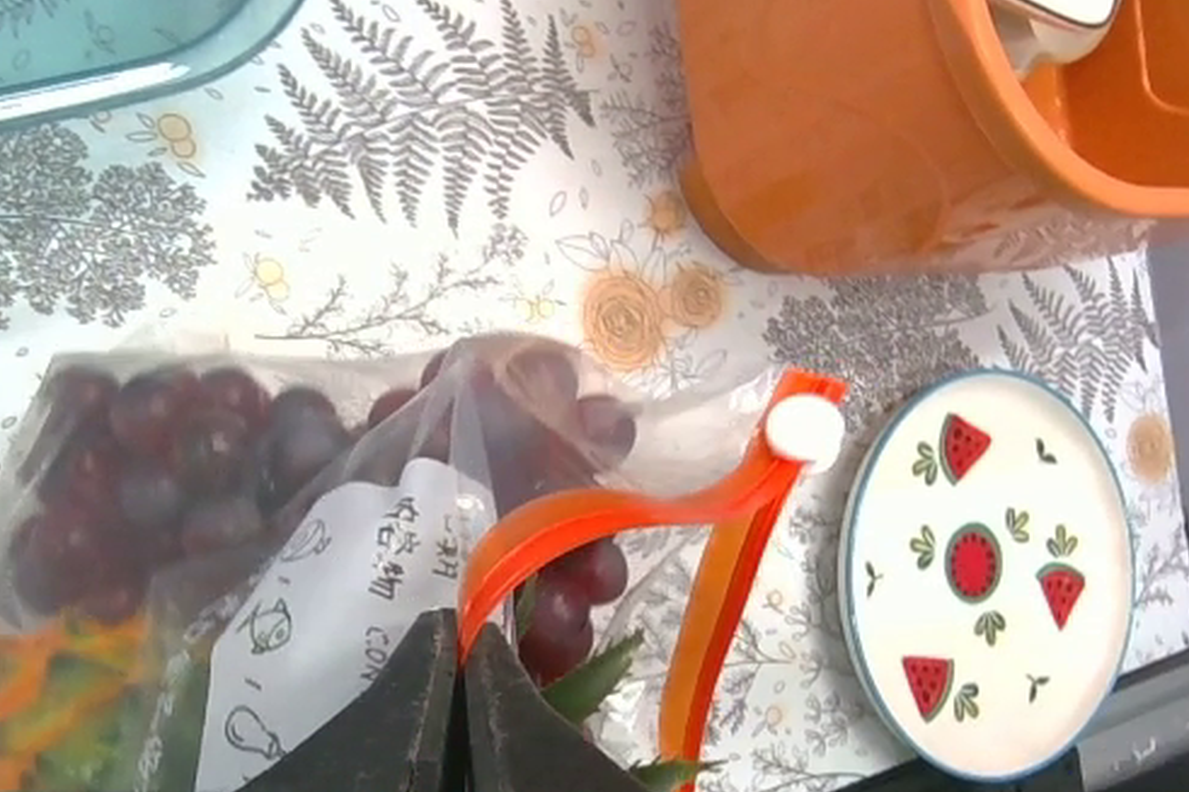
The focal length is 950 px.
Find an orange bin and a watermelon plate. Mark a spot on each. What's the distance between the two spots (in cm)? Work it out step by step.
Orange bin: pixel (851, 107), depth ≈ 32.0 cm
Watermelon plate: pixel (981, 570), depth ≈ 48.7 cm
Offset in the image plane ≈ 21.3 cm
Depth offset = 48.7 - 32.0 = 16.7 cm
Straight-line distance = √(offset in the image plane² + depth offset²) = √(21.3² + 16.7²) = 27.1 cm
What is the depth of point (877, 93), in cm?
30.6
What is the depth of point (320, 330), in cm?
36.1
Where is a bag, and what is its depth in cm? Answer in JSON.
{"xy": [318, 570], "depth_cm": 16.2}
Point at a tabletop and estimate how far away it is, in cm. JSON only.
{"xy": [439, 204], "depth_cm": 38.1}
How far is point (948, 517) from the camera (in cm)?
47.8
